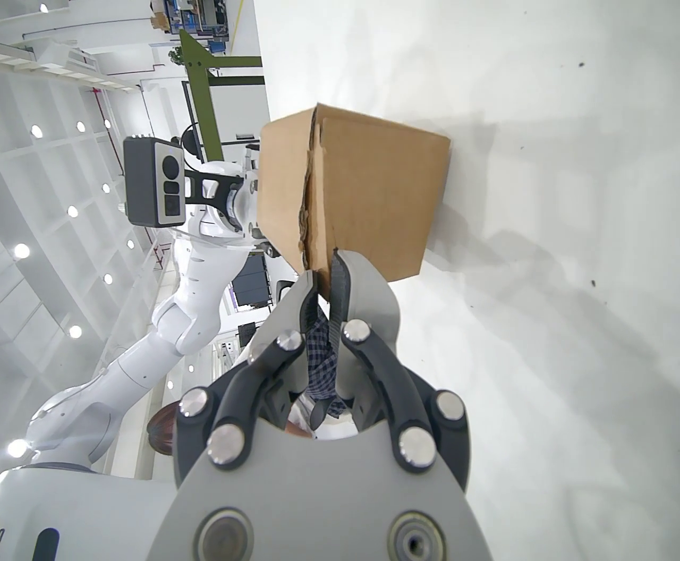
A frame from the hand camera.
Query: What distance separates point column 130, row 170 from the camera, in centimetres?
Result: 17.7
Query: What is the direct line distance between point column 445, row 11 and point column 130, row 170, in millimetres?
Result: 218
